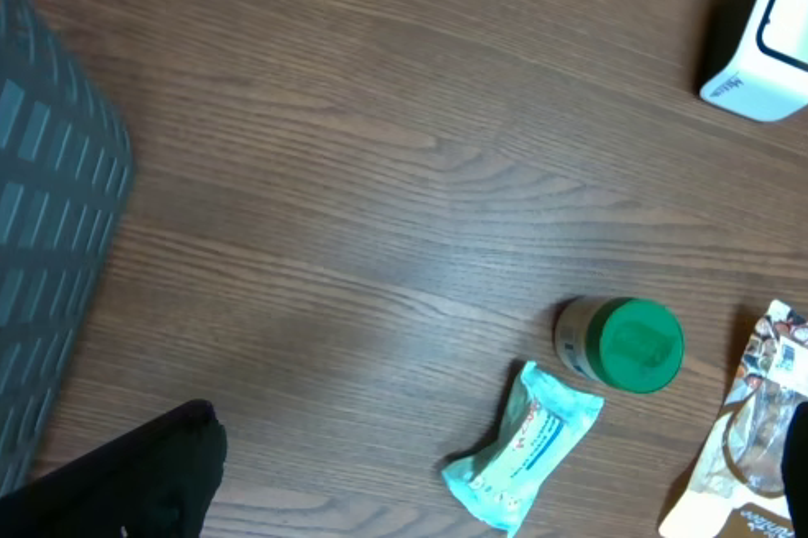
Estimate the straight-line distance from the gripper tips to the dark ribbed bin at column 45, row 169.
Distance from the claw tips to the dark ribbed bin at column 45, row 169 is estimated at 10.6 in.
